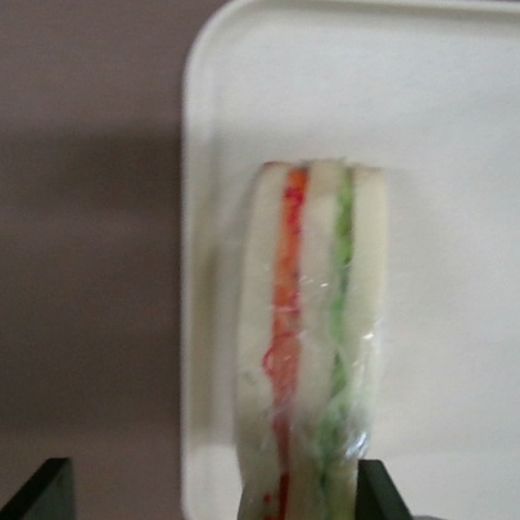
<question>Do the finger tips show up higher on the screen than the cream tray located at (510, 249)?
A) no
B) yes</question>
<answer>A</answer>
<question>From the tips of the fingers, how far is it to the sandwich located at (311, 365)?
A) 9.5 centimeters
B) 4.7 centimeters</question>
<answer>B</answer>
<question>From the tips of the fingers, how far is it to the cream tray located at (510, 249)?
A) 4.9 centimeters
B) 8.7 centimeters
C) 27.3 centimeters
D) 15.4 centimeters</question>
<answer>D</answer>
